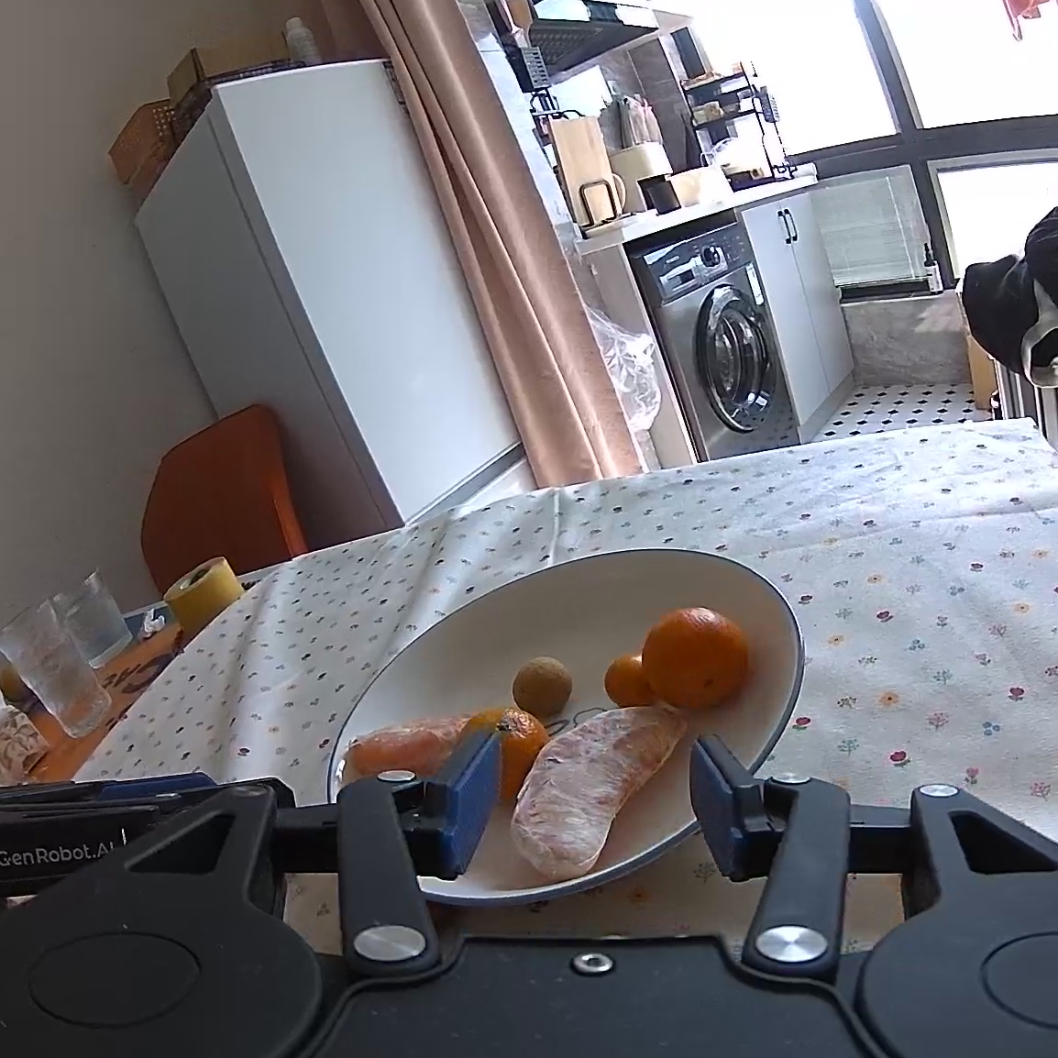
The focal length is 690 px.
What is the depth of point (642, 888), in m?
0.217
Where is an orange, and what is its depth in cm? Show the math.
Location: (694, 656)
Endpoints: (641, 660), (750, 660)
Span in the image = 750 − 641 = 109 px
True span ≈ 4.3 cm
Depth = focal length × true span / span in the image = 690 × 4.3 / 109 = 27.2 cm
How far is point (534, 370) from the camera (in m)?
1.272
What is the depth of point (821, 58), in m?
1.962
